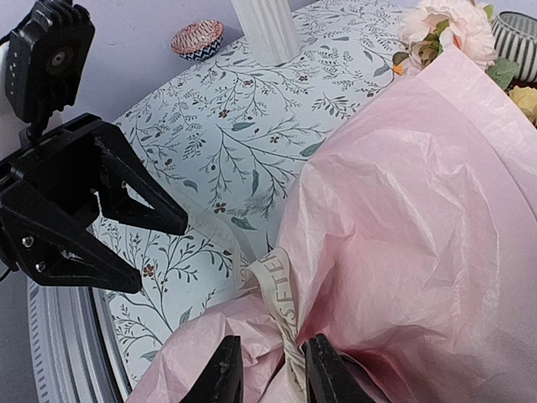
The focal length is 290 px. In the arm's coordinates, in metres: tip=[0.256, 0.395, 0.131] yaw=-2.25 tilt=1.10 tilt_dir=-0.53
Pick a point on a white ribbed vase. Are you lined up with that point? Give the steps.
White ribbed vase: pixel (267, 24)
Spot straight below the gripper: (302, 356)
Gap right in the image ≈ -0.010 m
Gap up in the image ≈ 0.419 m
Image right, in the arm's axes = (cos(yaw), sin(yaw)) = (cos(-2.25), sin(-2.25)) = (-0.628, -0.778)
Image up, in the arm's axes = (-sin(yaw), cos(yaw)) = (0.778, -0.628)
Move = gap right × image right + gap up × image up = -0.010 × (-0.628, -0.778) + 0.419 × (0.778, -0.628) = (0.332, -0.255) m
Goal = tip + move = (0.256, 0.395) + (0.332, -0.255) = (0.588, 0.140) m
Length of the move = √(0.332² + (-0.255)²) = 0.419 m
Lined up (within 0.02 m)? 0.419 ≥ 0.02, so no
